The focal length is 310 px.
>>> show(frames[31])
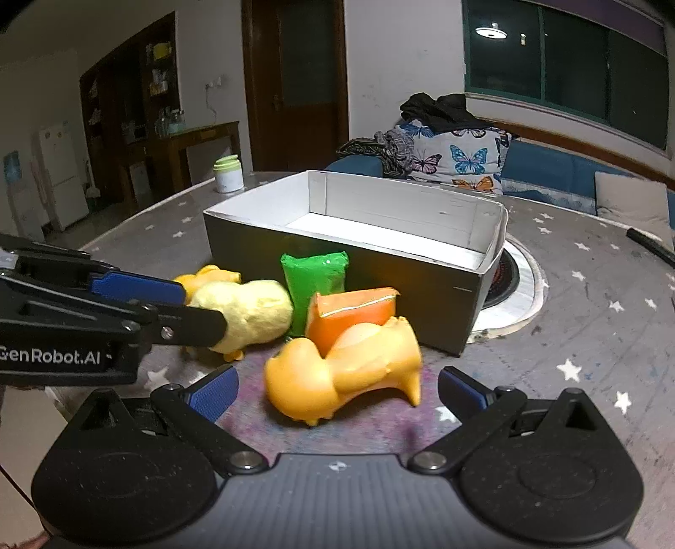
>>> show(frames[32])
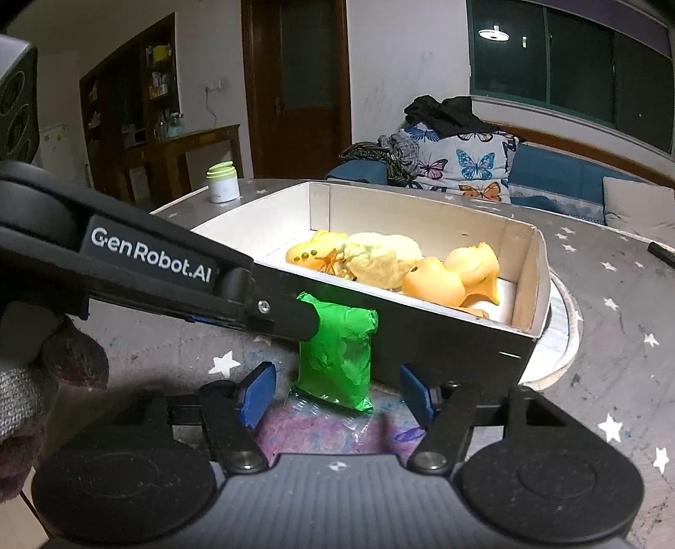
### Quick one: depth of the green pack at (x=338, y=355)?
It's roughly 16 cm from the lens.

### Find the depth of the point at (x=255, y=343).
It's about 24 cm away.

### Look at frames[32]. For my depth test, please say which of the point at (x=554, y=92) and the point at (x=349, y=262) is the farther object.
the point at (x=554, y=92)

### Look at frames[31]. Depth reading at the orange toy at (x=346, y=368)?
The orange toy at (x=346, y=368) sits about 17 cm away.

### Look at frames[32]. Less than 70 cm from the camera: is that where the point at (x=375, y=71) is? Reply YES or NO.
NO

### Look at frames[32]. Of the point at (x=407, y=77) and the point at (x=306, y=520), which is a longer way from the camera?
The point at (x=407, y=77) is further.

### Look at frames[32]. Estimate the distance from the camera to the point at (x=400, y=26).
Roughly 142 cm from the viewpoint.

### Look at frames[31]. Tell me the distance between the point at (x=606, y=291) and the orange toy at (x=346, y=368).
Roughly 35 cm.

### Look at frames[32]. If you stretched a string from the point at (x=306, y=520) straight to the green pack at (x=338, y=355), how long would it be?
They're about 12 cm apart.

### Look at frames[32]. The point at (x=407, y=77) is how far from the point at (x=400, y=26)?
Straight line: 37 cm.

